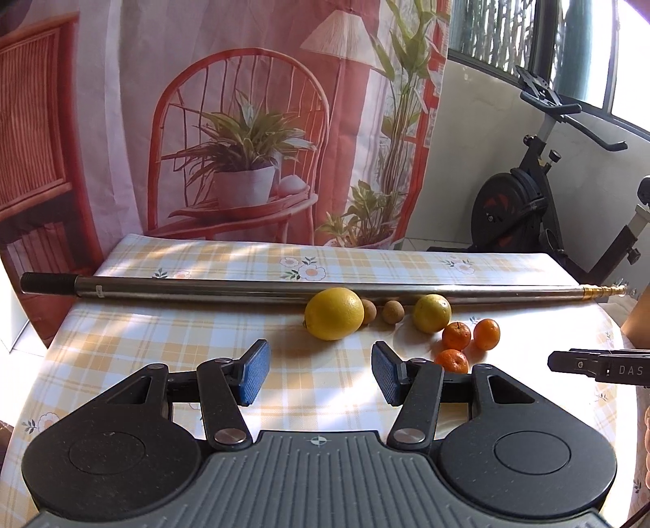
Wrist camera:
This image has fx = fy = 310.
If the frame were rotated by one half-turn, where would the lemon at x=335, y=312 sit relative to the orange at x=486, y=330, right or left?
right
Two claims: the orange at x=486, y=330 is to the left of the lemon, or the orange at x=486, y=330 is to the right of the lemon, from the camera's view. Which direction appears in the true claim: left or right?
right
